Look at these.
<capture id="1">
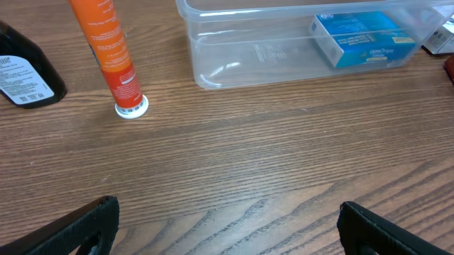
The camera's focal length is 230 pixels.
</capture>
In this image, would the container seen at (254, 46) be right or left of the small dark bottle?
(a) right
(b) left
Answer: a
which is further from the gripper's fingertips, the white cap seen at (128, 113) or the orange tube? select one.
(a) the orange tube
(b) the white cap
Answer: b
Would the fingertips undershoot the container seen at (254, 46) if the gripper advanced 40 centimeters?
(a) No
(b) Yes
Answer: a
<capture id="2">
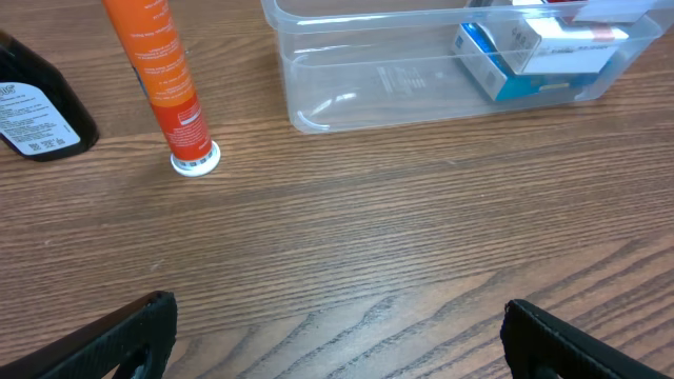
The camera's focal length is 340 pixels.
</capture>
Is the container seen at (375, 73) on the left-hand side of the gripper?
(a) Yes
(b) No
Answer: b
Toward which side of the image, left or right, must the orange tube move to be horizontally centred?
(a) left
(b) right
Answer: b
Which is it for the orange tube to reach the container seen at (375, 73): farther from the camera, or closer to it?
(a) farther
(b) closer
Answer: a
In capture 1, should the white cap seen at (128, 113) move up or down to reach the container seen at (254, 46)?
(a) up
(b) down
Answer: a
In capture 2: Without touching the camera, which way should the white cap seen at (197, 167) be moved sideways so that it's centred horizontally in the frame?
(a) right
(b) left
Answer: a
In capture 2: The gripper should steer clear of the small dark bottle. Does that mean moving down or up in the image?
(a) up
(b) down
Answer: b
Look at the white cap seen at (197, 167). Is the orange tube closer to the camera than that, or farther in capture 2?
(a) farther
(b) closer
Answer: b
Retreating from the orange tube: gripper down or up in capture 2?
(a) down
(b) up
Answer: a
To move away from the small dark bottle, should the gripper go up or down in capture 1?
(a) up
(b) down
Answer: b
